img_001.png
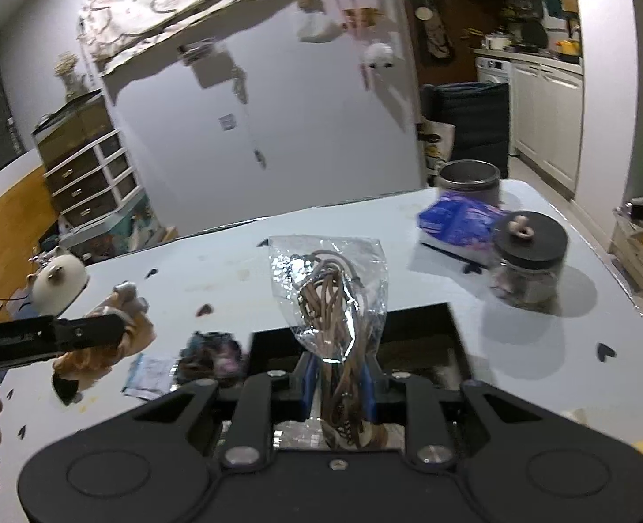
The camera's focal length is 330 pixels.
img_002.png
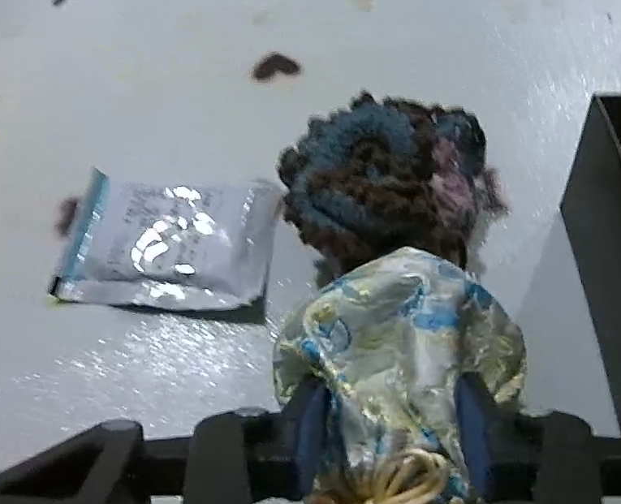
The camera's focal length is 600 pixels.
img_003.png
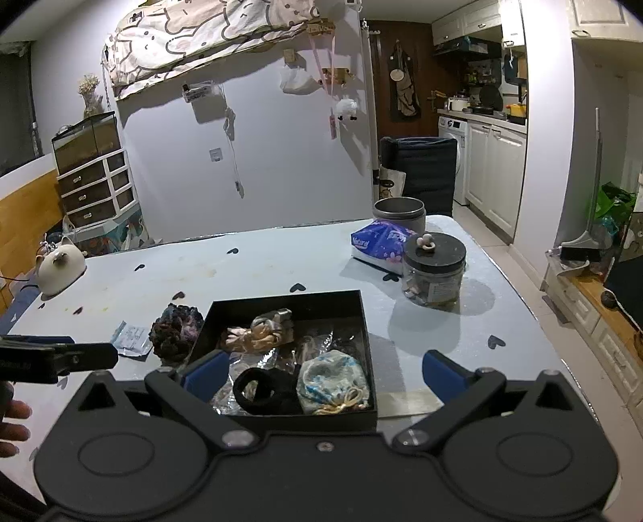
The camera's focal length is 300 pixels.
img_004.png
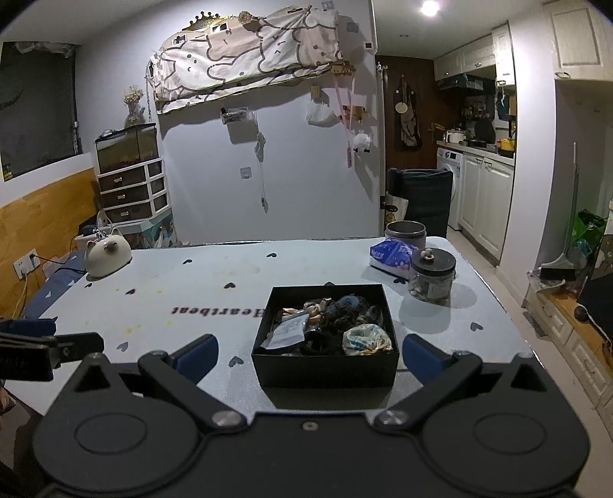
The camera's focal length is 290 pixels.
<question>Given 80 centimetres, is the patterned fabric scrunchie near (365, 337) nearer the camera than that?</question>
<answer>yes</answer>
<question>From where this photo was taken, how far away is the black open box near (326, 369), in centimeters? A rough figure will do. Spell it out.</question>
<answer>thirty-six centimetres</answer>
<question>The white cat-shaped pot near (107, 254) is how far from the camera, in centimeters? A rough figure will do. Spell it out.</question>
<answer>seventy-three centimetres</answer>
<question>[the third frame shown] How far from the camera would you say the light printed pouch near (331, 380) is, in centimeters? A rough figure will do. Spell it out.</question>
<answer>twenty-seven centimetres</answer>
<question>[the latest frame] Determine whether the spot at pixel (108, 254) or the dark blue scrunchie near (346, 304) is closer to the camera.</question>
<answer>the dark blue scrunchie near (346, 304)</answer>
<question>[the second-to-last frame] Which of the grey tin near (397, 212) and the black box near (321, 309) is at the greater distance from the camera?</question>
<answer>the grey tin</answer>
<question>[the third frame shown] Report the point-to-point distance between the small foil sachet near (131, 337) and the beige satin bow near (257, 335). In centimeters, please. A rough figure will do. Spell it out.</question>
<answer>twenty-six centimetres</answer>
